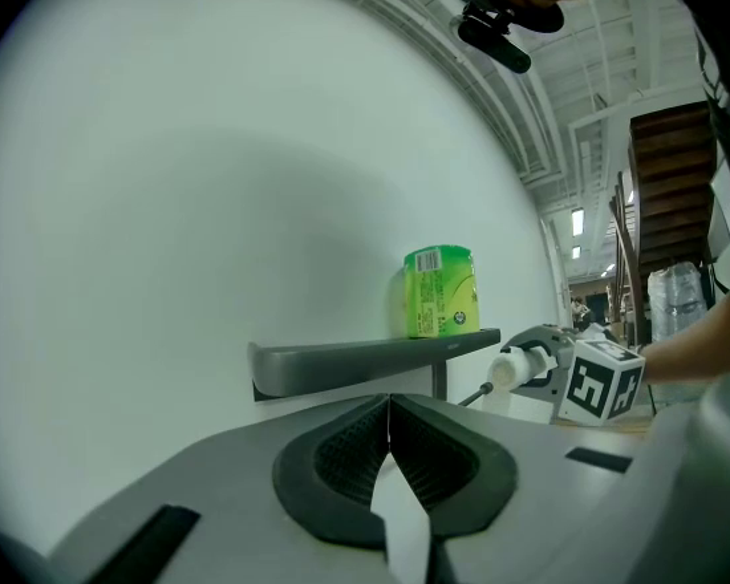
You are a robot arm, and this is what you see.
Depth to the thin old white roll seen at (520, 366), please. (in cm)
22.6 centimeters

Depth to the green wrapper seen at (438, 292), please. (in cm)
20.5 centimeters

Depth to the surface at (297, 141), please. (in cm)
20.7 centimeters

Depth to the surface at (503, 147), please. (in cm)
139.5 centimeters

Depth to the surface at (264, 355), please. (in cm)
8.7 centimeters

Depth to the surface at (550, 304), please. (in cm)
130.9 centimeters

